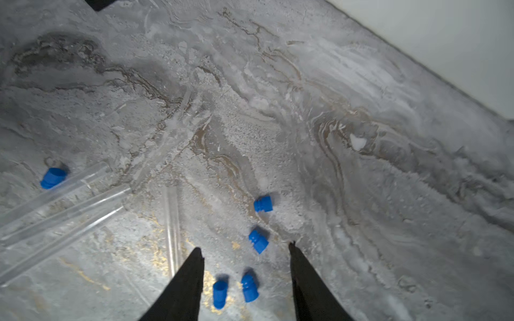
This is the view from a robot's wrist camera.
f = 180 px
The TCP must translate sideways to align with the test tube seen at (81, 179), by 7.7 inches left.
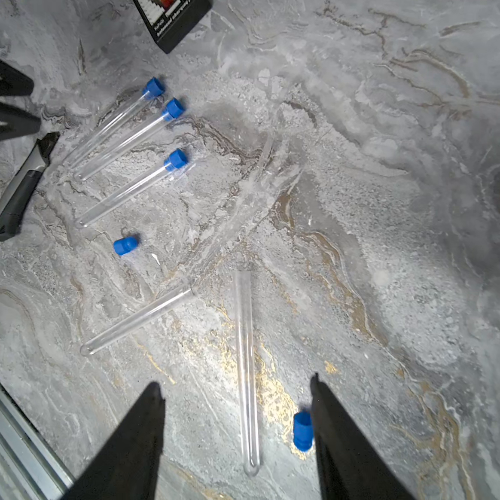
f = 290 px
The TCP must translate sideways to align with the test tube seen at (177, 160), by 2.6 inches left.
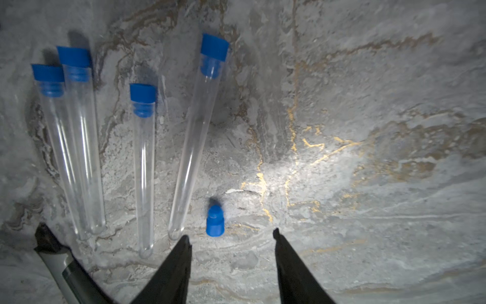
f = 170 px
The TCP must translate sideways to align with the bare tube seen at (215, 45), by 0.5 inches left.
